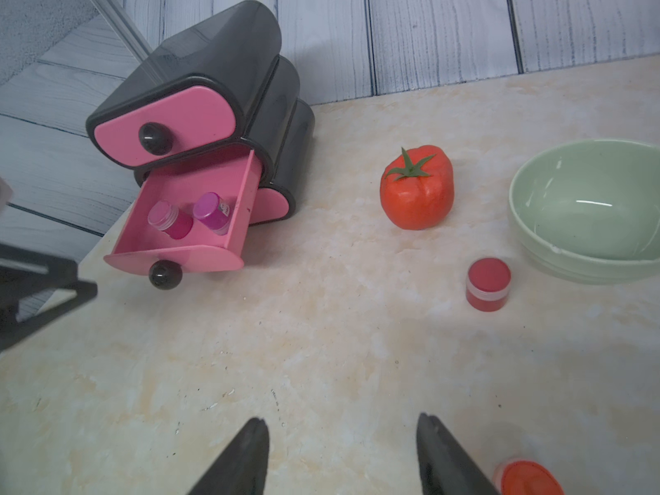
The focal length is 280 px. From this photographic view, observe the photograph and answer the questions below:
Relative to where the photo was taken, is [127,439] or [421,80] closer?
[127,439]

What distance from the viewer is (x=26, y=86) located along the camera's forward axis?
0.530 metres

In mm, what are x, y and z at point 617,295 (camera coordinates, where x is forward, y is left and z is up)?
(203, -224, -34)

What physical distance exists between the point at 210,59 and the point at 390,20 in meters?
0.291

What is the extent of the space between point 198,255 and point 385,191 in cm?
19.6

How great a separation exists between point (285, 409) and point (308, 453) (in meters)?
0.040

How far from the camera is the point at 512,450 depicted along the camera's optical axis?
175 millimetres

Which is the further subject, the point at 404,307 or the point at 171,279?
the point at 171,279

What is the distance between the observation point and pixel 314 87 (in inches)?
21.86

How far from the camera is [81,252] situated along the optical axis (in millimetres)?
595

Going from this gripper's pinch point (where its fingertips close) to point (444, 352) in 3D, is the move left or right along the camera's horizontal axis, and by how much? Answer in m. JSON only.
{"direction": "right", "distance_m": 0.091}

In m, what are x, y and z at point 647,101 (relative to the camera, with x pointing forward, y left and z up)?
(0.289, -0.341, 0.146)

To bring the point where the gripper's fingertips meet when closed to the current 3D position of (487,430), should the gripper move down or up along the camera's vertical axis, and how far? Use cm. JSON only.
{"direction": "down", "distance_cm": 6.6}

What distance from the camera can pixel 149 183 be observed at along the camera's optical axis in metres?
0.369

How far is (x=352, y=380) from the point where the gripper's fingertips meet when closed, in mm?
157

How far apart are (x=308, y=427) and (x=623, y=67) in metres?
0.517

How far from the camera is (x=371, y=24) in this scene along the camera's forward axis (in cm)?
44.4

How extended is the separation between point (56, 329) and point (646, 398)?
69.0 centimetres

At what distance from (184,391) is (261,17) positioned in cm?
42.3

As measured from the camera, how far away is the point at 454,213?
0.298 metres

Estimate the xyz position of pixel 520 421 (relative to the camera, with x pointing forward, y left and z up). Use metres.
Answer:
(0.182, -0.134, -0.114)

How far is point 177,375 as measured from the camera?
1.021 feet

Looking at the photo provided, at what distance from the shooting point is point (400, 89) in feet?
1.620

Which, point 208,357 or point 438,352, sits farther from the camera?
point 208,357

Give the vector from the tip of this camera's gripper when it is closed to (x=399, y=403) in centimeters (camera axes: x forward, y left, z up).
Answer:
(12.3, -5.1, -6.2)

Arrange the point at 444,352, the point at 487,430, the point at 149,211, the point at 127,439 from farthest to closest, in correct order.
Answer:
the point at 149,211 > the point at 127,439 > the point at 444,352 > the point at 487,430

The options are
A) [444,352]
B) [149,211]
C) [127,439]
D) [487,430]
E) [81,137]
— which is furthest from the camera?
[81,137]
